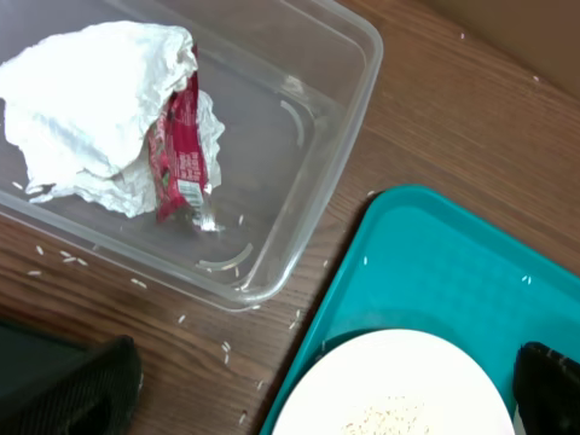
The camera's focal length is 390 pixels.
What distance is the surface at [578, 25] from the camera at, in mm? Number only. 334
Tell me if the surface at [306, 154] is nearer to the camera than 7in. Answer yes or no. No.
